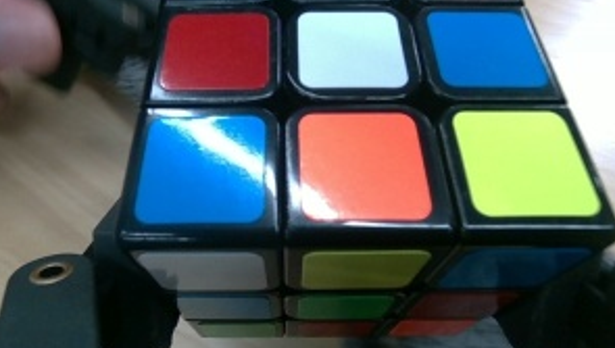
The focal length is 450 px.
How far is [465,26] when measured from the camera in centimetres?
6.6

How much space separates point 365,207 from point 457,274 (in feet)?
0.061

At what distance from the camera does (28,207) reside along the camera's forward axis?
6.92 inches

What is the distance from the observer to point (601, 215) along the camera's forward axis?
53 mm

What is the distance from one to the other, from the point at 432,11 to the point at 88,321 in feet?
0.207

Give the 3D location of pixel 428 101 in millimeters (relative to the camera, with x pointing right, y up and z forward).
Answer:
(16, 10, 60)

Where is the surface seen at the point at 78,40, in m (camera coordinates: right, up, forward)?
(-0.069, 0.040, 0.132)

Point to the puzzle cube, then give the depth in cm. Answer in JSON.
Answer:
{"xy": [359, 94], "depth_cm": 6.0}

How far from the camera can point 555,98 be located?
6.1 centimetres

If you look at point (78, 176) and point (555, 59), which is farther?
point (555, 59)

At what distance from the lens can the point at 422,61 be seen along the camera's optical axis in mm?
64

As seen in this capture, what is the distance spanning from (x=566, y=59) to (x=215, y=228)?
9.32 inches

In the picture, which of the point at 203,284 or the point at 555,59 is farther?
the point at 555,59

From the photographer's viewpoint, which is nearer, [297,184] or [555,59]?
[297,184]

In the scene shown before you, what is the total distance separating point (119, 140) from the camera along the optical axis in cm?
19.5

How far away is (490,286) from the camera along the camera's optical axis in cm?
6.7

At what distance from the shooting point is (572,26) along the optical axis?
0.246 m

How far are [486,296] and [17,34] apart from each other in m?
0.134
